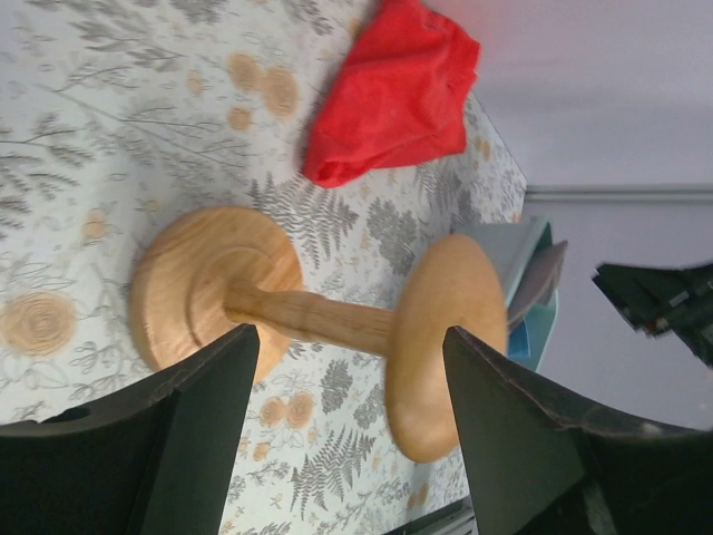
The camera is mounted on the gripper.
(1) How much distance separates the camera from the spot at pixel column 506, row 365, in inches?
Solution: Around 4.1in.
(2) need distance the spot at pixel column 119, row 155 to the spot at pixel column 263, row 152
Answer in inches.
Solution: About 5.0in, straight-line.
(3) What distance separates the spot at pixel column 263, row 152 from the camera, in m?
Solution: That's 0.384m.
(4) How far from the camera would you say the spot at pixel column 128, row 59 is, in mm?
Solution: That's 285mm.
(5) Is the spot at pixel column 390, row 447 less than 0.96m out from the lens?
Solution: Yes
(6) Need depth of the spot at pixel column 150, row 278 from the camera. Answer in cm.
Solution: About 29.3cm from the camera.
